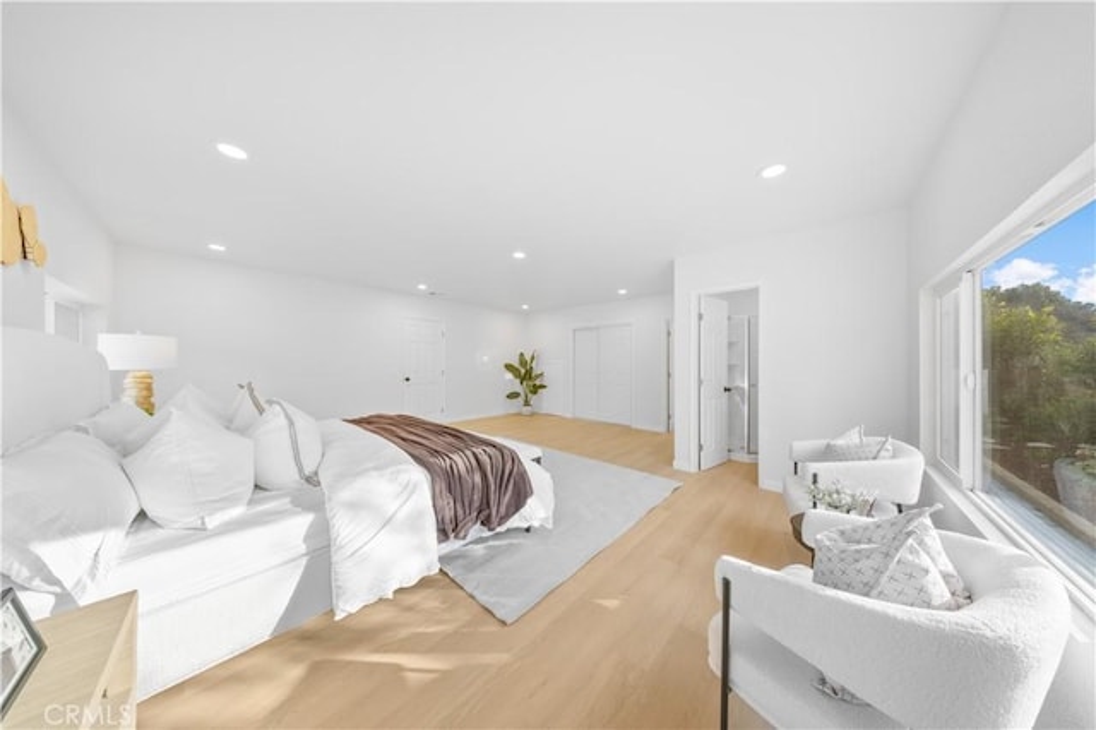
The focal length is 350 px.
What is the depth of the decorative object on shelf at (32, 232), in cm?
183.9
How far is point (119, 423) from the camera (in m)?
1.751
